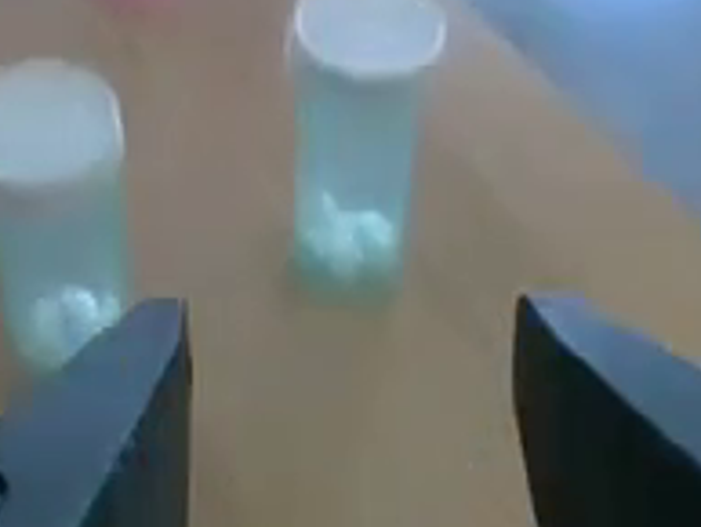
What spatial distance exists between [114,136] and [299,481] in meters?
0.069

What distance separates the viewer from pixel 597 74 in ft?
5.766

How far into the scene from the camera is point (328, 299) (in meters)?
0.232

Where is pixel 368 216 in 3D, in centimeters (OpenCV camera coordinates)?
(0.3, -0.9, 22.6)

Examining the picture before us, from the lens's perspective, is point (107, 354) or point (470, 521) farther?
point (470, 521)

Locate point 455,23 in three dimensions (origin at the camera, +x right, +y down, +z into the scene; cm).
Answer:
(2.5, -5.9, 28.6)

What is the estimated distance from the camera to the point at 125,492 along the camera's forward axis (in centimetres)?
7.2

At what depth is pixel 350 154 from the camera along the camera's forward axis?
211 millimetres

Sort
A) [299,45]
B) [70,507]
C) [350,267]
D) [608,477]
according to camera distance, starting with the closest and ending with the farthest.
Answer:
[70,507] → [608,477] → [299,45] → [350,267]

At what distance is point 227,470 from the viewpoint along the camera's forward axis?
0.207m

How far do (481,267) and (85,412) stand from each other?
168 mm

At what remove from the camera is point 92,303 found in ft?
0.680

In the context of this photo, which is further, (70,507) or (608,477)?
(608,477)

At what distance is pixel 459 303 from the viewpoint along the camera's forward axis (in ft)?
0.769

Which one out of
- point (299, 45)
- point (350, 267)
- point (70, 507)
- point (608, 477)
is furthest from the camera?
point (350, 267)

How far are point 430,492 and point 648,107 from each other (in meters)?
1.588

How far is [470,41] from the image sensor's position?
0.284 metres

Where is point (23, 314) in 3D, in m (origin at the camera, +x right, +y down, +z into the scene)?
(-0.058, 0.009, 0.207)

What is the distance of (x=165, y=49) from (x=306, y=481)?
116 mm

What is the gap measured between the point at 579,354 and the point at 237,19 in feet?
0.675

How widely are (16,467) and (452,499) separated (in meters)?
0.144

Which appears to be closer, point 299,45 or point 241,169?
point 299,45

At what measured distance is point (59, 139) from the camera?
17.7cm
